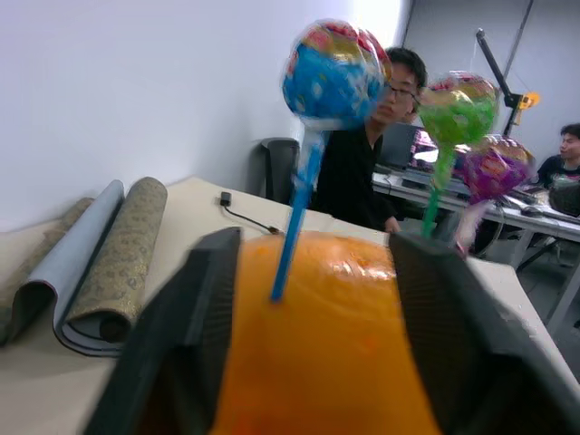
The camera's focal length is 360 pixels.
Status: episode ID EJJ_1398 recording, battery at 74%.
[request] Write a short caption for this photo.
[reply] Colourful wrapped lollipops are seen close up above a table, with people in the room behind.
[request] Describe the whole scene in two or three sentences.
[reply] Three brightly wrapped lollipops, in blue, green and purple, appear in front of the camera above a blurry orange surface flanked by dark gripper fingers. Rolled-up mats and a black cable lie on a pale table to the left. In the background, a person with glasses is partly hidden behind the lollipops, and another person is at the right edge near desks with equipment.
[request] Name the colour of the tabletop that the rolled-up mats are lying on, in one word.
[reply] Cream
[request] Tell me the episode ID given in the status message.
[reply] The episode ID is EJJ_1398.
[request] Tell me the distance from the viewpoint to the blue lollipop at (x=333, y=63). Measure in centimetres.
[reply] 10.1
